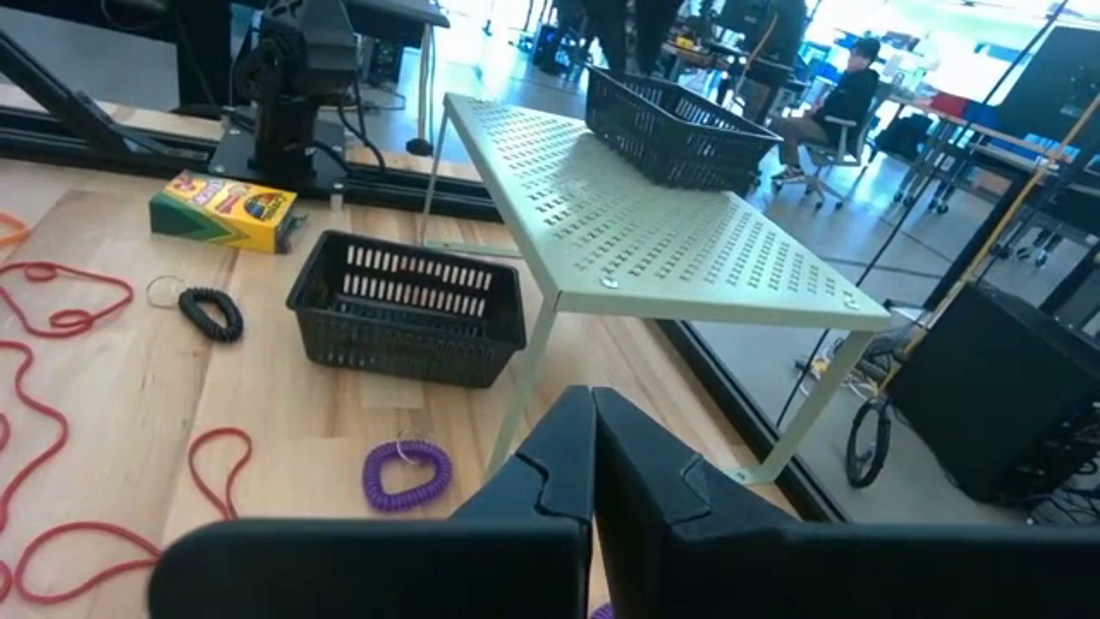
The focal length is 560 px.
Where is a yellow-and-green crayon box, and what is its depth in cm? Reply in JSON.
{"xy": [212, 208], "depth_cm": 45.9}
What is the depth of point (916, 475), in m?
1.95
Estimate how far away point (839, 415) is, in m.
2.12
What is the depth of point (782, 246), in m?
0.39
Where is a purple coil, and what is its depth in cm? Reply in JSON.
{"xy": [415, 497], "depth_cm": 31.0}
